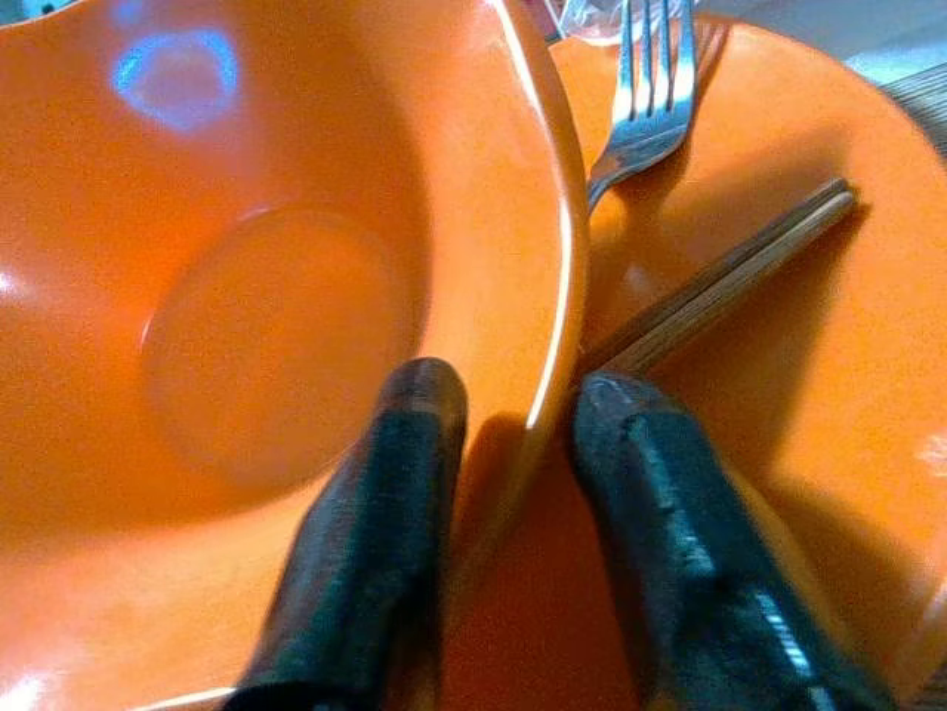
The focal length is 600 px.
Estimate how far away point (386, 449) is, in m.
0.070
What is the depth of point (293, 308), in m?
0.175
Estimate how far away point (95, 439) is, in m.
0.169
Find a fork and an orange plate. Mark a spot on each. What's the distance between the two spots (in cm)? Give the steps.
Fork: pixel (653, 111), depth: about 15.4 cm
Orange plate: pixel (264, 203), depth: about 18.9 cm
Difference across the image: about 11.4 cm
Depth difference = 18.9 - 15.4 = 3.5 cm
Total distance = sqrt(difference across the image^2 + depth difference^2) = sqrt(11.4^2 + 3.5^2) = 11.9 cm
